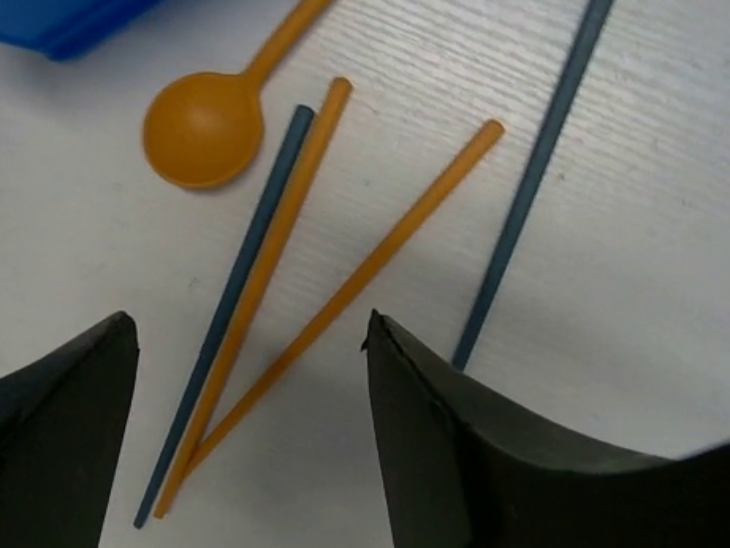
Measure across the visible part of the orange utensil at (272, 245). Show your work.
True size ~ 18.9 cm
Edge pixels: (156, 517), (344, 79)
Apparent size = sqrt((344 - 156)**2 + (517 - 79)**2) = 477 px
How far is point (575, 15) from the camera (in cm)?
20.0
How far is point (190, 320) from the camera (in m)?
0.247
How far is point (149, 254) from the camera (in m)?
0.247
